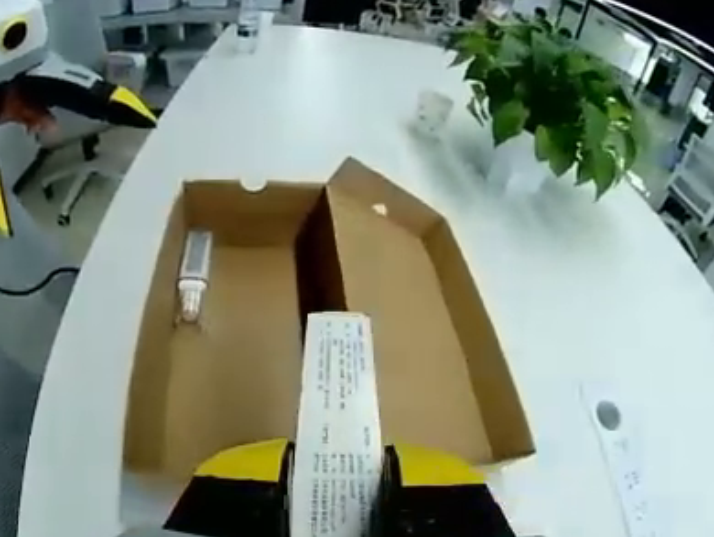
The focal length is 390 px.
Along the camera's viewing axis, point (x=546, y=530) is 27cm out.
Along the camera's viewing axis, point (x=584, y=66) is 45cm out.
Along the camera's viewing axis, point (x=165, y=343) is 30cm out.
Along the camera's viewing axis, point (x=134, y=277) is 37cm out.
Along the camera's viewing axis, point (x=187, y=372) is 31cm out.
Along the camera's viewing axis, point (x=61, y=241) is 130cm out.
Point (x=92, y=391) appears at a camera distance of 28cm.
